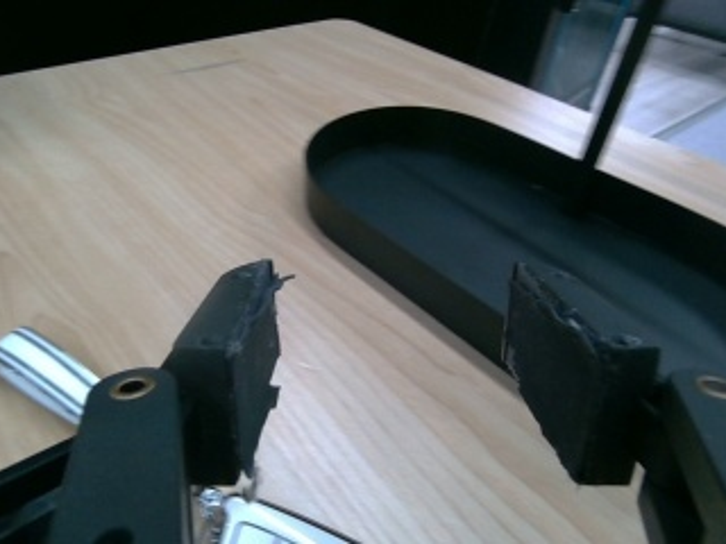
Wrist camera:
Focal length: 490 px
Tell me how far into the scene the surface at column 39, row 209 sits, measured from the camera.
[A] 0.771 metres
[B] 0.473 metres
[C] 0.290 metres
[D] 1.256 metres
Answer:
C
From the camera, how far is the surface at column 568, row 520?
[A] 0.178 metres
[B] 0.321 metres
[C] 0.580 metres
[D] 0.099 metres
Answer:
A
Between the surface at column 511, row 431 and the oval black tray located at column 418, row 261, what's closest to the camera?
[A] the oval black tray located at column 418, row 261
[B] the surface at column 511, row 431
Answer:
B
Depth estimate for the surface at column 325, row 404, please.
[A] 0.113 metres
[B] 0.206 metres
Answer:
B
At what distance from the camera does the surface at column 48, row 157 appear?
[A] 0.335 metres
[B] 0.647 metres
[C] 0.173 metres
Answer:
A
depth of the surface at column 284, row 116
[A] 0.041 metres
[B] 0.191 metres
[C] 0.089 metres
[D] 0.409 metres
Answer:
D
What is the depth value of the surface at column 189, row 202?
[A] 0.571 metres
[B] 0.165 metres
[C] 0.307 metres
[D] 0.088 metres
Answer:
C
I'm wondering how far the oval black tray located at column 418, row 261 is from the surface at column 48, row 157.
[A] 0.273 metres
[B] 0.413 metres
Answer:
A
